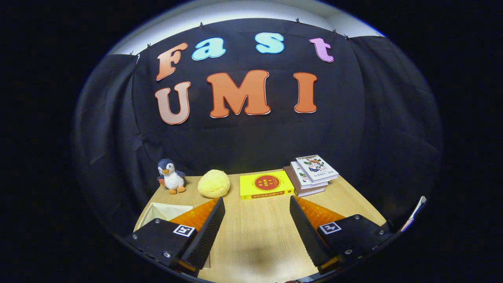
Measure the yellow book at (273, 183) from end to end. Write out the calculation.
True span: about 24.5 cm
Edge pixels: (240, 188), (291, 181)
Apparent span = sqrt((291 - 240)^2 + (188 - 181)^2) = 51 px
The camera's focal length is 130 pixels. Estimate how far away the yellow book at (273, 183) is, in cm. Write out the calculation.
Depth = focal length * true span / apparent span = 130 * 24.5 / 51 = 62.5 cm
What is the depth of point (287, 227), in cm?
36.8
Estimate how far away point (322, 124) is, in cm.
73.3
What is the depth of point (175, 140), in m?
0.792
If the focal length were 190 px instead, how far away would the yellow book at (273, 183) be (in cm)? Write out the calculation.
Depth = focal length * true span / apparent span = 190 * 24.5 / 51 = 91.3 cm
